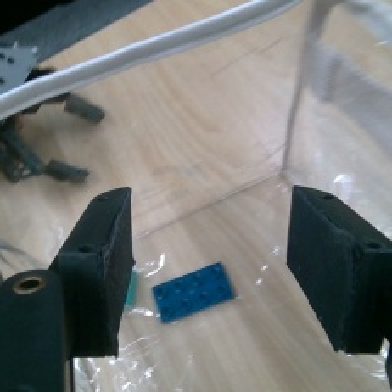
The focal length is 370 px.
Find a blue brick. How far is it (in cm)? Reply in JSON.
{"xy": [194, 290], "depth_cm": 30.6}
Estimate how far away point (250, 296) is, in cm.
30.5
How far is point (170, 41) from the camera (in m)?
0.15
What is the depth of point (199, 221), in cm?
34.0
